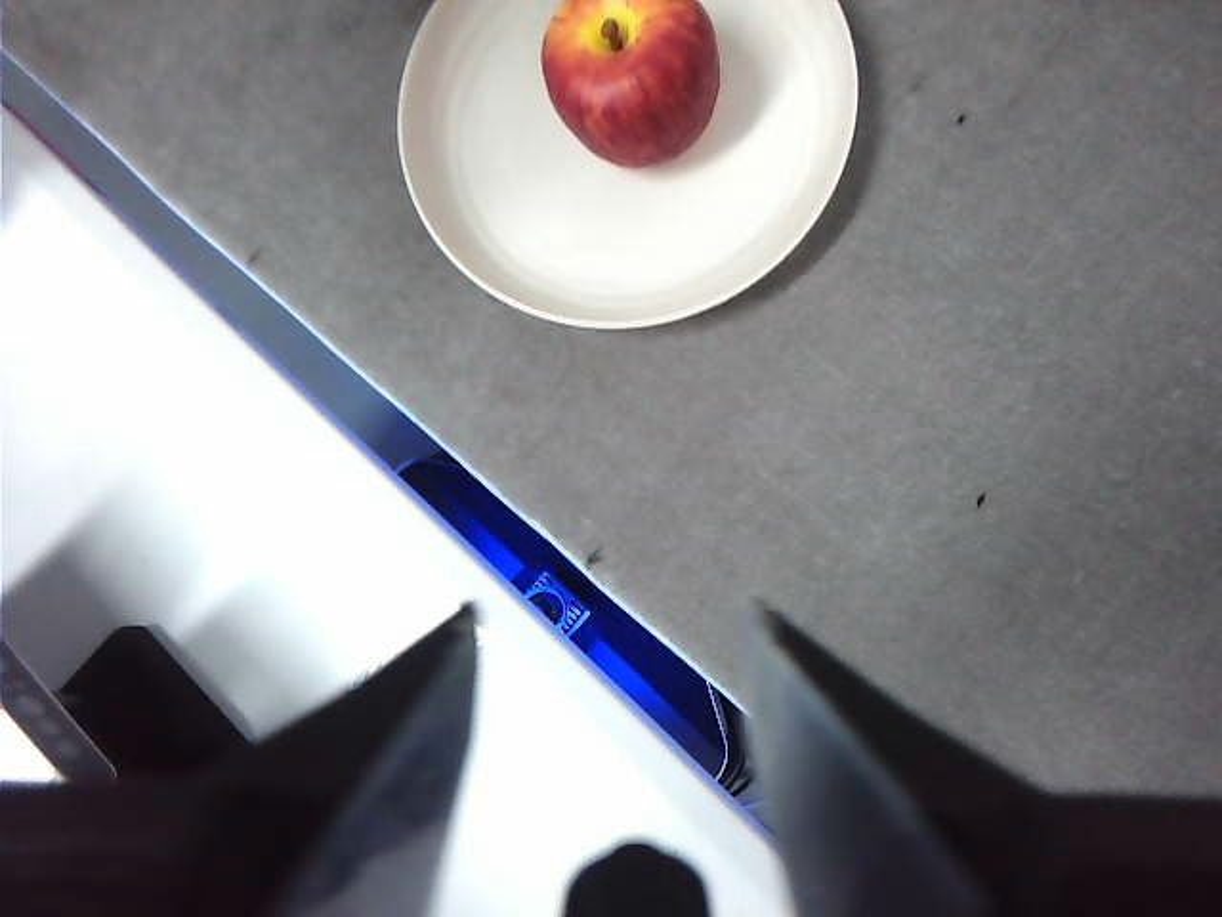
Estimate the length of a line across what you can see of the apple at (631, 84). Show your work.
Real size ≈ 6.9 cm
Edges: (547, 84), (718, 84)
Size in pixels = 718 - 547 = 171 px
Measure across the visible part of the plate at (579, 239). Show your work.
Real size ≈ 19.3 cm
Edges: (403, 164), (842, 164)
Size in pixels = 842 - 403 = 439 px
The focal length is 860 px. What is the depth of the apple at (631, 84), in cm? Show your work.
Distance from the camera = focal length * real size / size in pixels = 860 * 6.9 / 171 = 34.7 cm
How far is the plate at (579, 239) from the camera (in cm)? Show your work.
Distance from the camera = focal length * real size / size in pixels = 860 * 19.3 / 439 = 37.8 cm
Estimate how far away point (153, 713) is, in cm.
37.1
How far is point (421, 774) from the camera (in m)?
0.099
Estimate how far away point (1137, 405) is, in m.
0.348
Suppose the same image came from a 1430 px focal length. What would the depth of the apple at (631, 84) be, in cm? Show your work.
Distance from the camera = focal length * real size / size in pixels = 1430 * 6.9 / 171 = 57.7 cm
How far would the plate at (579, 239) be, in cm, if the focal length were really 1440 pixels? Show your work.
Distance from the camera = focal length * real size / size in pixels = 1440 * 19.3 / 439 = 63.3 cm
